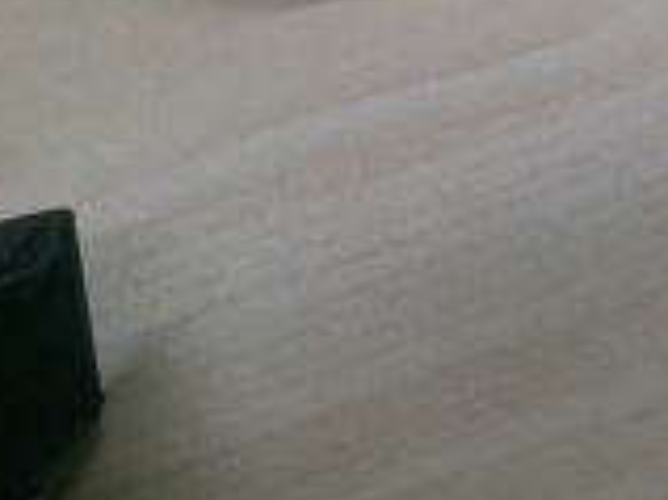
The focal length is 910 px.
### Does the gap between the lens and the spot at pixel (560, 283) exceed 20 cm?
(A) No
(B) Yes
A

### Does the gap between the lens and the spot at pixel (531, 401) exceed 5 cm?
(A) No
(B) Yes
B

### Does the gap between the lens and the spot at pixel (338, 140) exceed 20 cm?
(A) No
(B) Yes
A

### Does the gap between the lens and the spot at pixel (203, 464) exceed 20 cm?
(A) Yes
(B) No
B

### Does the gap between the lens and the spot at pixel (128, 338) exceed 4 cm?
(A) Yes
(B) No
A

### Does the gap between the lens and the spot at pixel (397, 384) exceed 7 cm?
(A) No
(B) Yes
B

